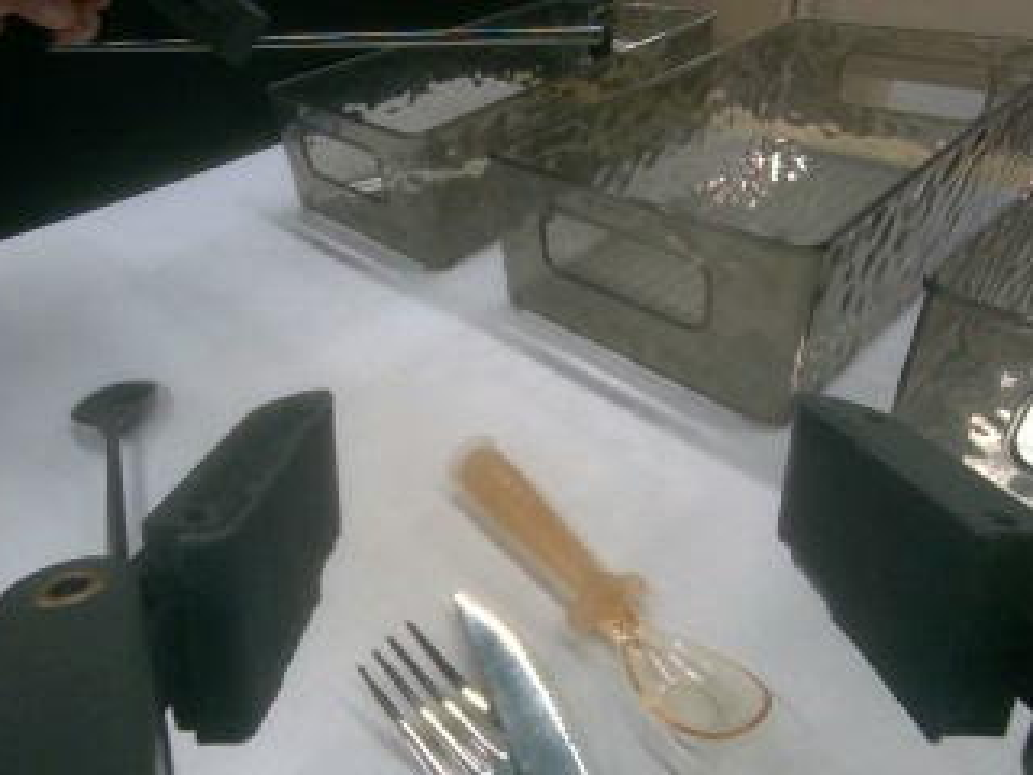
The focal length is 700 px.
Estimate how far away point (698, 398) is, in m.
0.281
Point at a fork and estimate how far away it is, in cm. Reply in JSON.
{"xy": [456, 744], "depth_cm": 18.4}
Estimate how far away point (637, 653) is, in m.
0.199
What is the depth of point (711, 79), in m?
0.395
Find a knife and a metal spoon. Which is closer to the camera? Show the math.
Knife: at (527, 715), depth ≈ 18.6 cm
Metal spoon: at (114, 402), depth ≈ 31.7 cm
Depths: 18.6 < 31.7
Closer: knife
